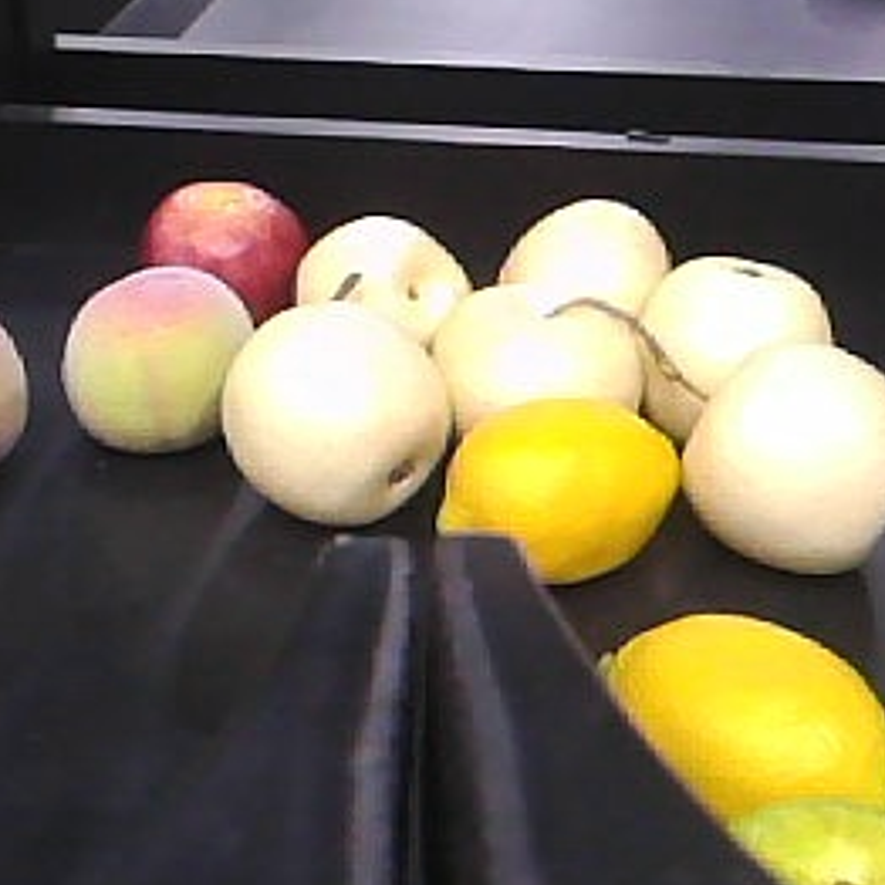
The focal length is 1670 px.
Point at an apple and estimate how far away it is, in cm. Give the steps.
Position in the image: (332, 396)
Opposite edges: (251, 342), (417, 485)
Apparent span = sqrt((417 - 251)^2 + (485 - 342)^2) = 219 px
True span ≈ 8.2 cm
Depth = focal length * true span / apparent span = 1670 * 8.2 / 219 = 62.5 cm
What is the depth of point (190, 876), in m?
0.075
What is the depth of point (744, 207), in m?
0.815
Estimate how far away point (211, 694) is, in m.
0.548
